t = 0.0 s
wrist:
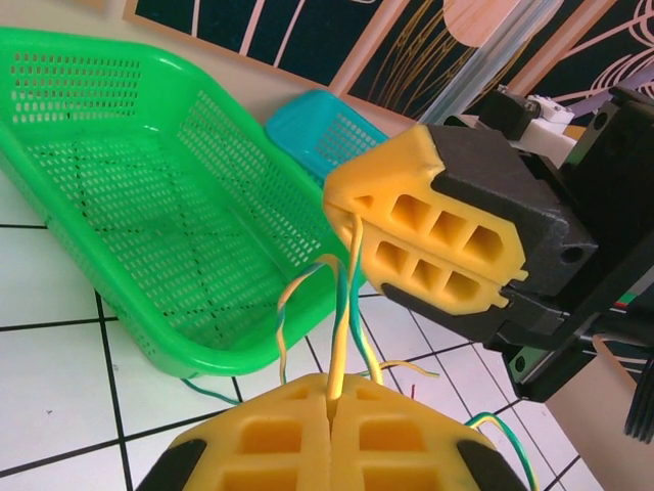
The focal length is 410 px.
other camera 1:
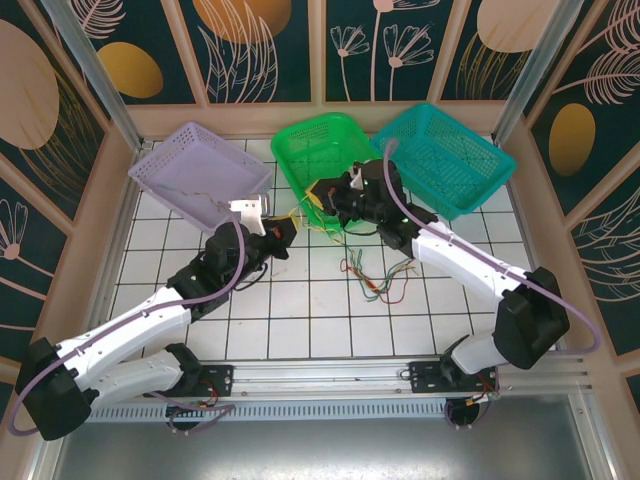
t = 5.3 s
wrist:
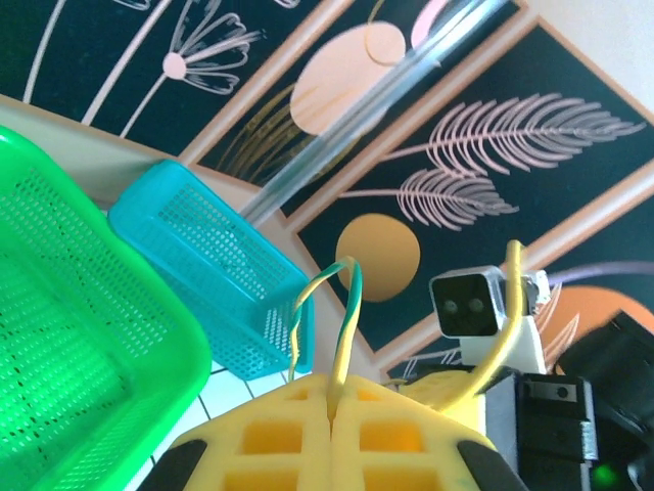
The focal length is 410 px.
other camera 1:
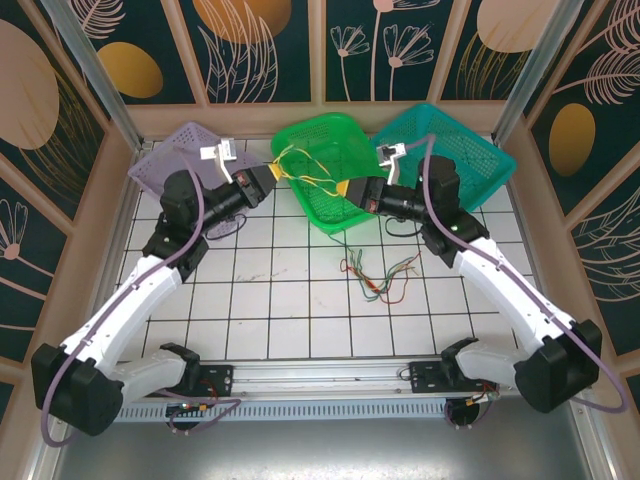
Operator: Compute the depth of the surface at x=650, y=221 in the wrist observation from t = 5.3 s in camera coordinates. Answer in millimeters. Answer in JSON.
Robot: {"answer_mm": 628}
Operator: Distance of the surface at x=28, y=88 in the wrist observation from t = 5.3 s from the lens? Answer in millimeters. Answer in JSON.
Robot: {"answer_mm": 458}
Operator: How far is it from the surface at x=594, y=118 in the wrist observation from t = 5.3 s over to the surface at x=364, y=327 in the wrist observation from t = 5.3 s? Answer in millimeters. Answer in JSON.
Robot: {"answer_mm": 550}
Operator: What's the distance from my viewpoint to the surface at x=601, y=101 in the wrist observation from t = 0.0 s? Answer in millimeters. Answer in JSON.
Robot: {"answer_mm": 633}
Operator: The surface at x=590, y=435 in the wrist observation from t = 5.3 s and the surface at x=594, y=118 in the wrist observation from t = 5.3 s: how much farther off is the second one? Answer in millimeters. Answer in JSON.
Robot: {"answer_mm": 457}
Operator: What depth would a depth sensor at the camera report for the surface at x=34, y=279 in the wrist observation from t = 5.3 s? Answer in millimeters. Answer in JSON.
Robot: {"answer_mm": 458}
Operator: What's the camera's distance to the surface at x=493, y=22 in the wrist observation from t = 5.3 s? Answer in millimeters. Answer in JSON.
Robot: {"answer_mm": 748}
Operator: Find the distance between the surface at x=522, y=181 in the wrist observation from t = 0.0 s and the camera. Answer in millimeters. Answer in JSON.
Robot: {"answer_mm": 118}
